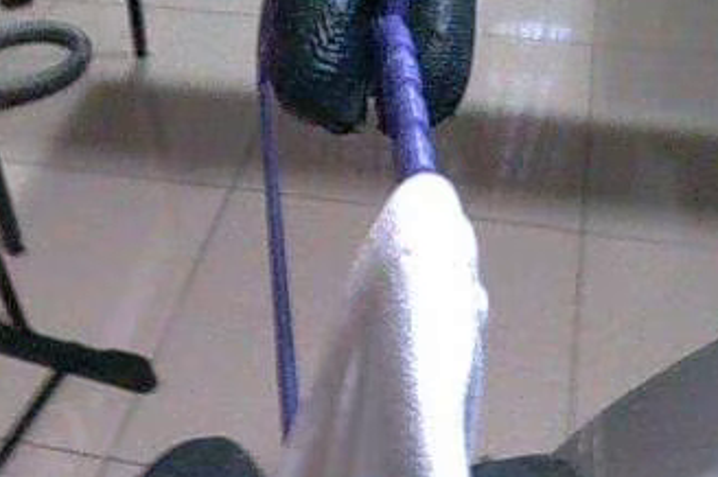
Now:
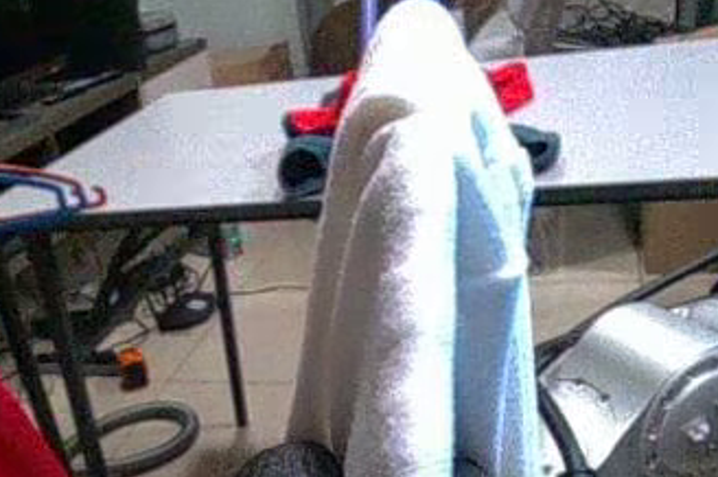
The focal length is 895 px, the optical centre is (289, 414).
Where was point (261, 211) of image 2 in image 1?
out of view
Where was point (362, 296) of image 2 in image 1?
moved
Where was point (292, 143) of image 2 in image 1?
out of view
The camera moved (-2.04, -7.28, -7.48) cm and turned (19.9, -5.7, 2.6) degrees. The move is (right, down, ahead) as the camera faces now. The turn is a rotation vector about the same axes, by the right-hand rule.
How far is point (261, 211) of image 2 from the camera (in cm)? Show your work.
Same point in image 1: out of view, so can't triangulate
Depth by eye ~ 98.3 cm
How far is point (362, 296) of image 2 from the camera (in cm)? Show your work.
Same point in image 1: it moved, so can't triangulate
Depth by eye ~ 7.5 cm
